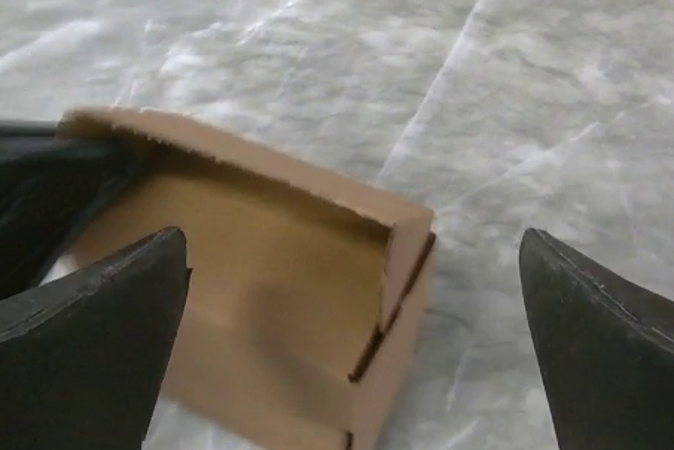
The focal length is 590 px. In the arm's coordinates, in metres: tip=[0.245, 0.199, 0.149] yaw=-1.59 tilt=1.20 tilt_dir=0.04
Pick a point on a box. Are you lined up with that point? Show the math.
Box: pixel (310, 260)
Where the gripper would land, going straight down: (374, 266)
Gap right in the image: about -0.020 m
Gap up in the image: about 0.003 m
Image right, in the arm's axes = (cos(yaw), sin(yaw)) = (cos(-1.59), sin(-1.59)) = (-0.019, -1.000)
Image up, in the arm's axes = (-sin(yaw), cos(yaw)) = (1.000, -0.019)
Move = gap right * image right + gap up * image up = -0.020 * (-0.019, -1.000) + 0.003 * (1.000, -0.019) = (0.003, 0.020) m
Target = tip + move = (0.245, 0.199) + (0.003, 0.020) = (0.248, 0.219) m
Length of the move = sqrt(0.003^2 + 0.020^2) = 0.02022 m
Lined up (within 0.02 m)? 0.02022 >= 0.02, so no
